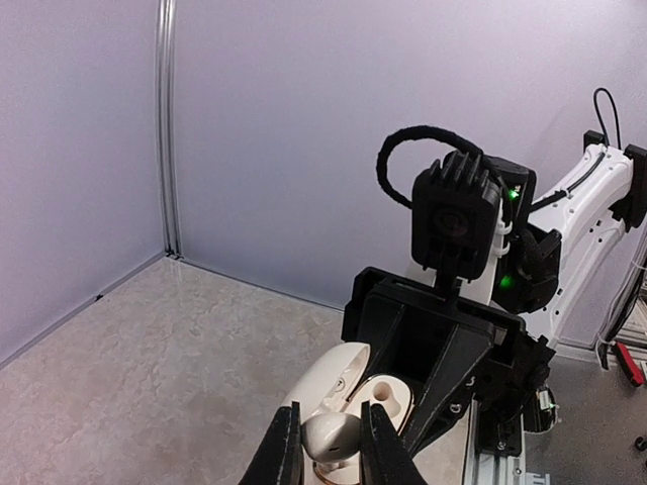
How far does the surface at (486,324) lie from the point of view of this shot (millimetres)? 158
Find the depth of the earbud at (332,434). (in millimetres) 83
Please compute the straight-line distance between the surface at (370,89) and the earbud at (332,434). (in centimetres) 58.3
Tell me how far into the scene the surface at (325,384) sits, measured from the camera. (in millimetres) 114
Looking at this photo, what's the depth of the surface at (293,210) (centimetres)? 71.3
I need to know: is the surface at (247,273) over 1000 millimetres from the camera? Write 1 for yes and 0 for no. 0
